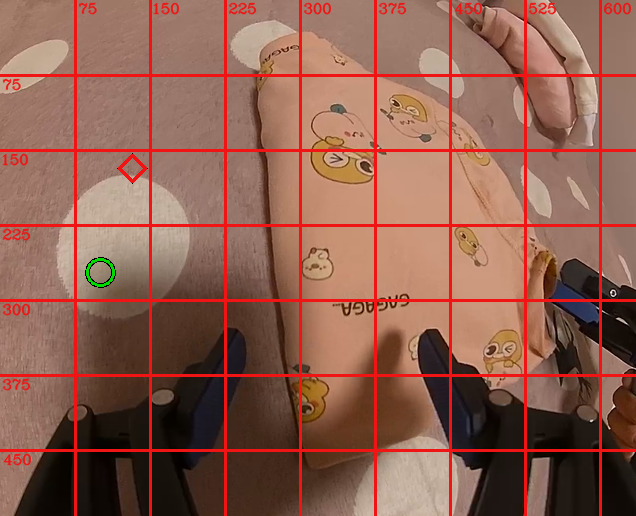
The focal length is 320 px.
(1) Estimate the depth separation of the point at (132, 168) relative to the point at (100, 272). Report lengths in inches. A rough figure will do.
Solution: 1 in.
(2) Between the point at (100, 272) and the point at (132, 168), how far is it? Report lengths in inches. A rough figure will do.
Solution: 2 in.
